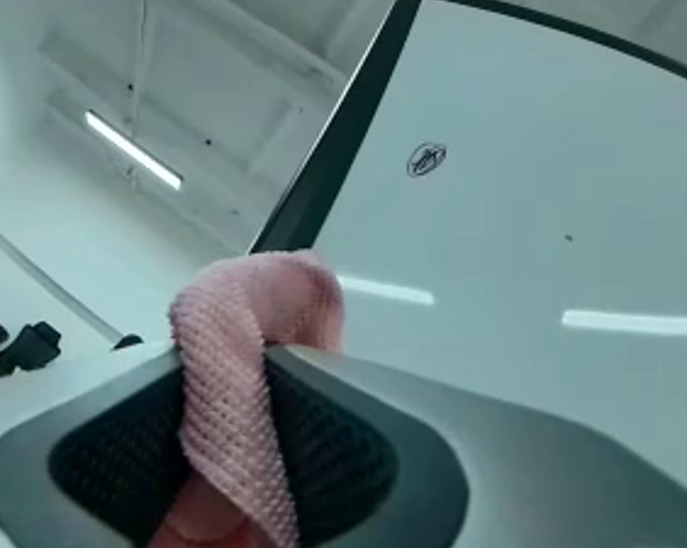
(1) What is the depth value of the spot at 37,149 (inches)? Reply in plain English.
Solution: The spot at 37,149 appears at a camera distance of 131.1 in.
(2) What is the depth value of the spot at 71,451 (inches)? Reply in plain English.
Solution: The spot at 71,451 appears at a camera distance of 2.5 in.
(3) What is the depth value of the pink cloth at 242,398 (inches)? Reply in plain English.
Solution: The pink cloth at 242,398 appears at a camera distance of 3.6 in.
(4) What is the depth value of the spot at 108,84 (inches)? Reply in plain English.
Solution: The spot at 108,84 appears at a camera distance of 115.2 in.
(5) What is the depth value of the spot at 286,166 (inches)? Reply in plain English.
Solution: The spot at 286,166 appears at a camera distance of 127.9 in.
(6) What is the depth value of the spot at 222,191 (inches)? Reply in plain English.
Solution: The spot at 222,191 appears at a camera distance of 140.9 in.
